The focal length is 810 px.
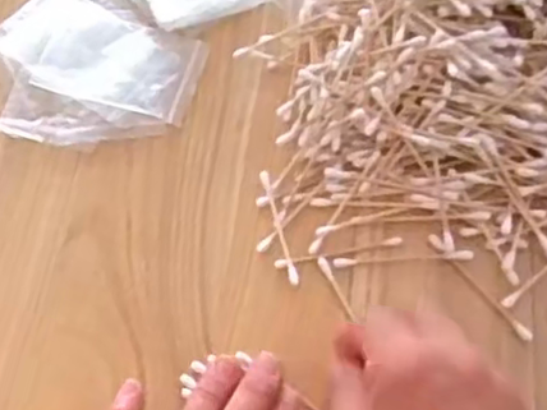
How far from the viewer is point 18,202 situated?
0.464 metres

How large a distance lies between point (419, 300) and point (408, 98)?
113 mm

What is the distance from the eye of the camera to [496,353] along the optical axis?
0.446 m

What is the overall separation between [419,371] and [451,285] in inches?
4.81

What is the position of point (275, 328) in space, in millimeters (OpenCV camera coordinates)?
(-1, 66, 440)

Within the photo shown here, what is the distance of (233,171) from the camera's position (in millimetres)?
484

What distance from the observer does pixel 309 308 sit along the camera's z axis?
1.463ft

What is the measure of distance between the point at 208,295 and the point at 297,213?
0.228 feet

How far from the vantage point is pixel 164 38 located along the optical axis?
0.520 meters

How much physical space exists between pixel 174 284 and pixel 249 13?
19.7 centimetres

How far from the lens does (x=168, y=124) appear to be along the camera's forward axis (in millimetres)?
494

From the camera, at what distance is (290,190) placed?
0.475 meters

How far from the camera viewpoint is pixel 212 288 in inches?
17.75

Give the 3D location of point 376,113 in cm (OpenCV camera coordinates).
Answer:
(5.5, -5.2, 47.0)

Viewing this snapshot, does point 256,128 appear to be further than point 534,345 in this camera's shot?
Yes

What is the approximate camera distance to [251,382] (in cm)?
41.0

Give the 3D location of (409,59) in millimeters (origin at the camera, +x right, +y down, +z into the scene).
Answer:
(73, -82, 474)

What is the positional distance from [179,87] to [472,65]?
16.9 cm

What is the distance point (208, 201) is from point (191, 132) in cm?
4.9
